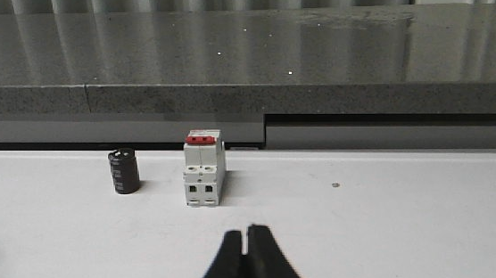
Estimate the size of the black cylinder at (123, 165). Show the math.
True span ≈ 5.1 cm
Endpoints: (120, 149), (129, 193)
Span in the image = sqrt((129 - 120)^2 + (193 - 149)^2) = 45 px
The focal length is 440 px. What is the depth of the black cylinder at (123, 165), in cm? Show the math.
Distance from the camera = focal length * true span / span in the image = 440 * 5.1 / 45 = 49.9 cm
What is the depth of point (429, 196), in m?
0.48
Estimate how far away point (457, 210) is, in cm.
45.7
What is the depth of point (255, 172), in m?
0.54
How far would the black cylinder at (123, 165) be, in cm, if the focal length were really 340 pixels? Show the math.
Distance from the camera = focal length * true span / span in the image = 340 * 5.1 / 45 = 38.5 cm
